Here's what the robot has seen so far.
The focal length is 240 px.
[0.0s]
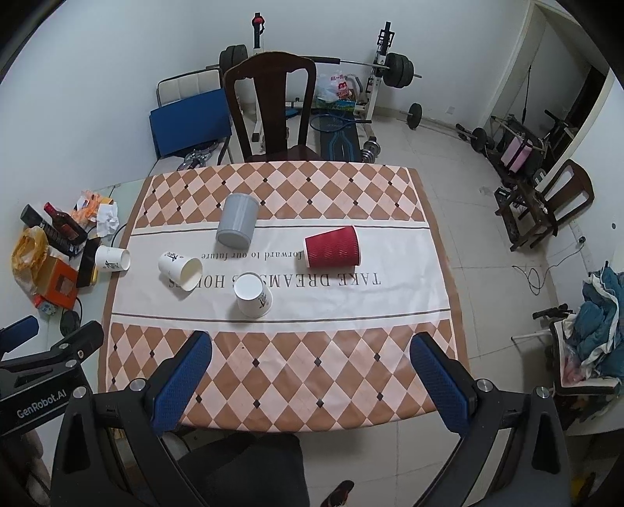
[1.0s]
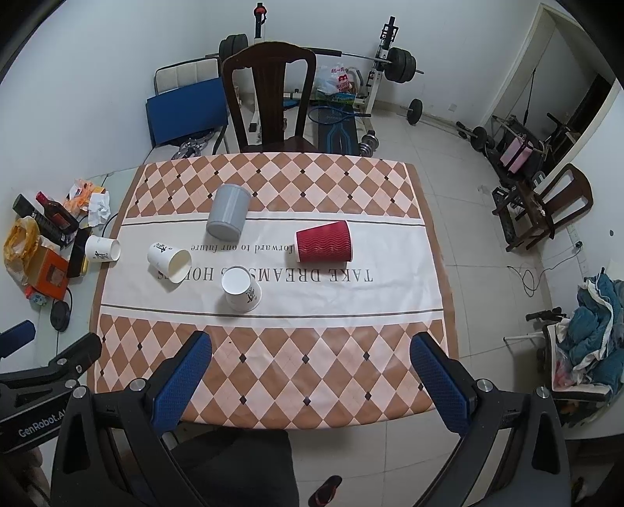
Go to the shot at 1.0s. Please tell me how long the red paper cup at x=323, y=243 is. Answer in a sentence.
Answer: End to end, the red paper cup at x=323, y=243 spans about 11 cm.
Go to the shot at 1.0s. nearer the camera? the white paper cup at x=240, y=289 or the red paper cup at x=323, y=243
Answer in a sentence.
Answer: In the depth comparison of the white paper cup at x=240, y=289 and the red paper cup at x=323, y=243, the closer one is the white paper cup.
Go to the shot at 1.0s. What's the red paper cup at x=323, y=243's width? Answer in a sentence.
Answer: The breadth of the red paper cup at x=323, y=243 is about 7 cm.
